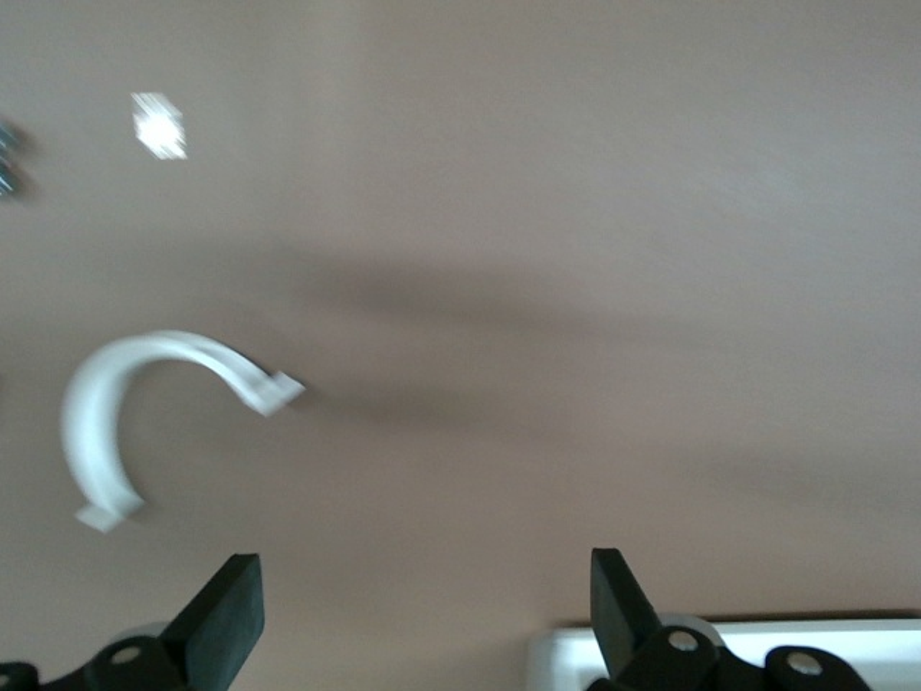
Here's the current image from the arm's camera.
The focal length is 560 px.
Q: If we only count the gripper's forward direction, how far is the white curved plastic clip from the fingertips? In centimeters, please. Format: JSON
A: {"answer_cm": 24.5}
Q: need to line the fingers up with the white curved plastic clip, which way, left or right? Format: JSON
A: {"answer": "left"}
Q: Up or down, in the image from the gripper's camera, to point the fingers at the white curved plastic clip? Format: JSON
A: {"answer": "up"}
